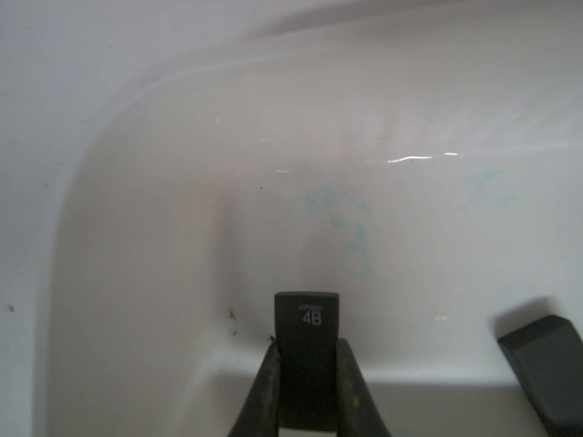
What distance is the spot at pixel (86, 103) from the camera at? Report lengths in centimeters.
15.4 cm
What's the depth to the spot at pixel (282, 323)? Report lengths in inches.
3.5 in
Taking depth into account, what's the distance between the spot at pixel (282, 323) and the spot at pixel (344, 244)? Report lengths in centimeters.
4.5 cm
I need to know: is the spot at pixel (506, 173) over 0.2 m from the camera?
no
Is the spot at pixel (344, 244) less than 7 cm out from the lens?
no
